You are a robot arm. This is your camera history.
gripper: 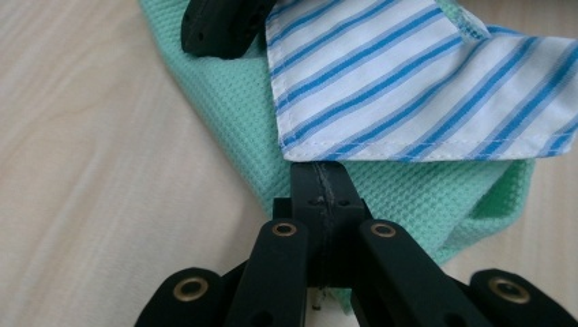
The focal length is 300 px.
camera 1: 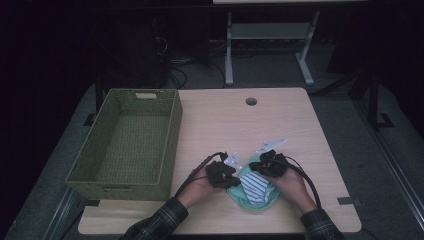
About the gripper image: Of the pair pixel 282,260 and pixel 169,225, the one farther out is pixel 169,225.
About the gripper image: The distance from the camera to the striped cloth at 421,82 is 9.2 centimetres.
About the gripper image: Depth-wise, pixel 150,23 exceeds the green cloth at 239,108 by 3.4 centimetres.
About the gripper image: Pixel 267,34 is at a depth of 10.0 centimetres.
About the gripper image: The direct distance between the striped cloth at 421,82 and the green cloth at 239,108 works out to 5.8 centimetres.
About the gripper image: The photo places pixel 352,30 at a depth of 9.8 centimetres.
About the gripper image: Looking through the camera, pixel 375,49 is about 9.6 centimetres away.
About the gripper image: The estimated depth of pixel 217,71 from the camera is 10.1 centimetres.
